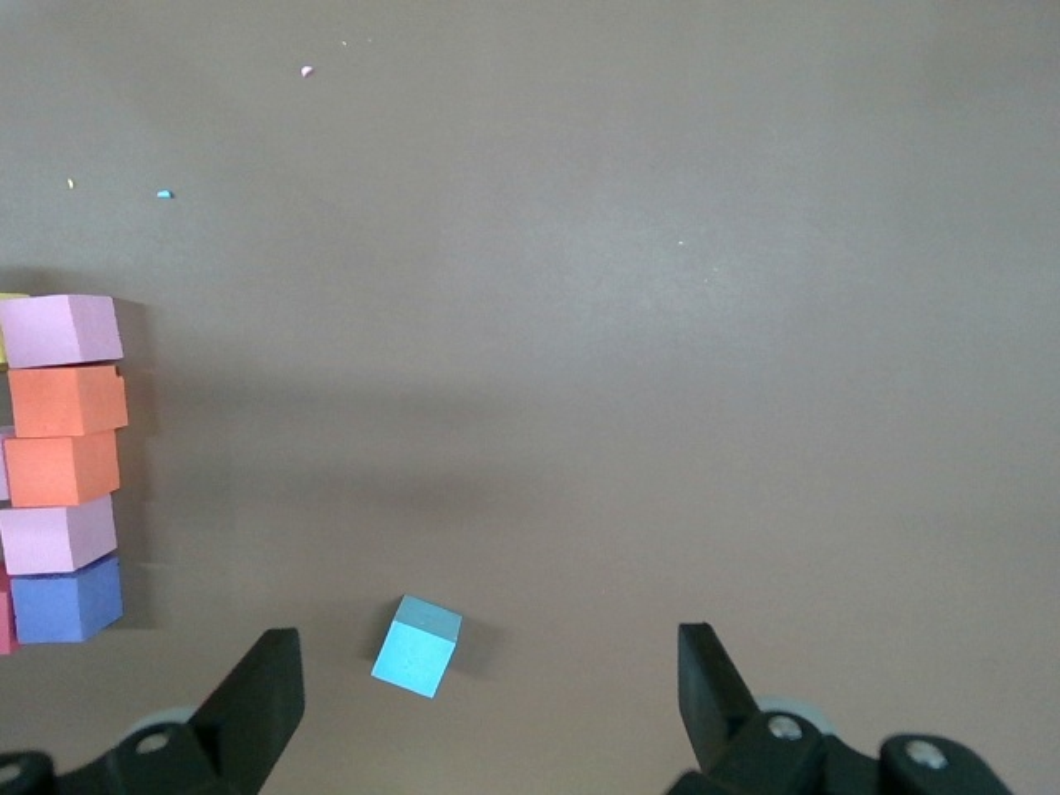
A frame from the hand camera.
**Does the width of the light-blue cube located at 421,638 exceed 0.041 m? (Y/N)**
Y

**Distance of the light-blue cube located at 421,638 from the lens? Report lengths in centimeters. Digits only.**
58.1

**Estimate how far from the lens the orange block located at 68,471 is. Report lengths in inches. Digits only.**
21.9

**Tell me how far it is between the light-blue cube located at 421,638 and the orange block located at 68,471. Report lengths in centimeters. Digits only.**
34.3

